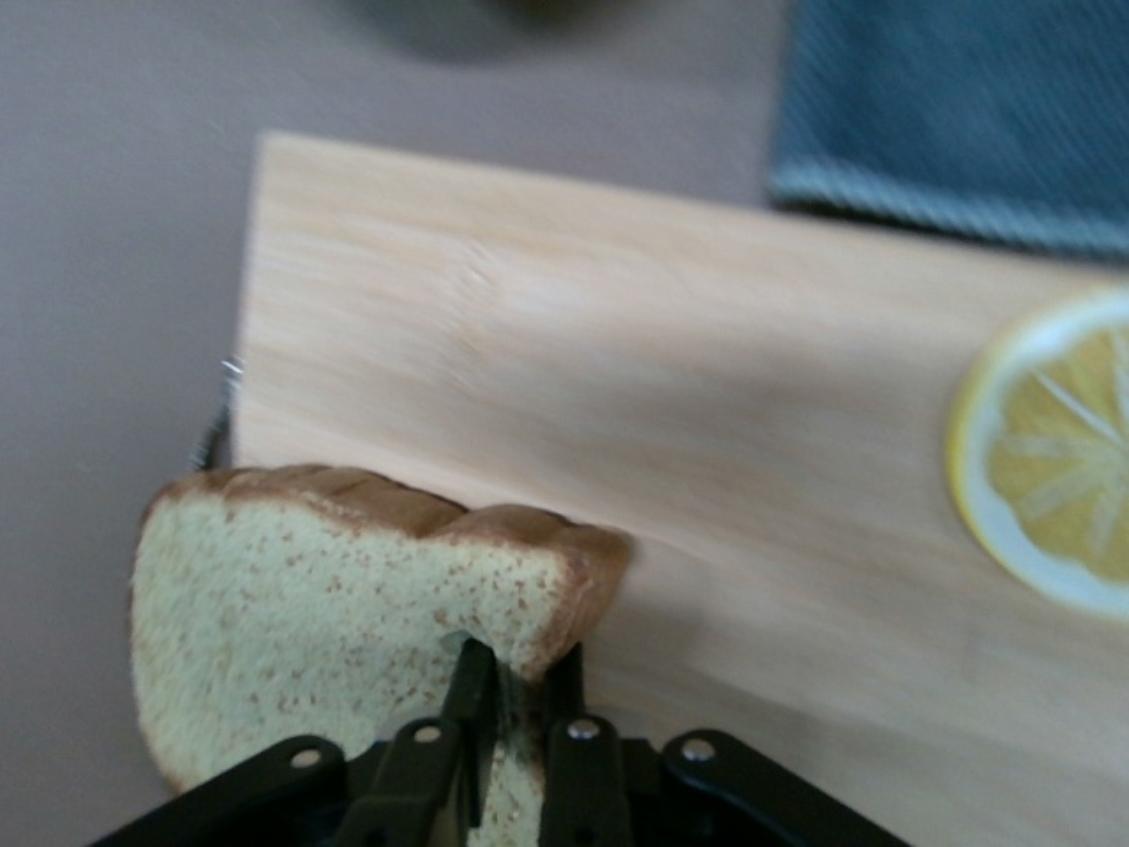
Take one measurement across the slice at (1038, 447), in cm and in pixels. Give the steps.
Real span ≈ 5.1 cm
Opposite edges: (1038, 316), (1038, 588)
Span in pixels = 588 - 316 = 272 px
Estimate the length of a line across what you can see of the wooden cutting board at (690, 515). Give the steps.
Real span ≈ 12.1 cm
Opposite edges: (655, 737), (740, 211)
Span in pixels = √((740 - 655)² + (737 - 211)²) = 533 px
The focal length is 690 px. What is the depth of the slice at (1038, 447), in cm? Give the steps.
Depth = focal length · real span / span in pixels = 690 · 5.1 / 272 = 12.9 cm
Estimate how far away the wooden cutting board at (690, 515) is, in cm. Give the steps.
Depth = focal length · real span / span in pixels = 690 · 12.1 / 533 = 15.7 cm
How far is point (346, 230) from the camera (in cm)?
17.4
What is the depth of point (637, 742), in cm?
12.2
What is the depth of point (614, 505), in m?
0.157
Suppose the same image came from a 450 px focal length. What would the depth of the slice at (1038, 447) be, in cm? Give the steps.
Depth = focal length · real span / span in pixels = 450 · 5.1 / 272 = 8.4 cm
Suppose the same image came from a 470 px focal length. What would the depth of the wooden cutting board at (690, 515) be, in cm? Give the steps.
Depth = focal length · real span / span in pixels = 470 · 12.1 / 533 = 10.7 cm
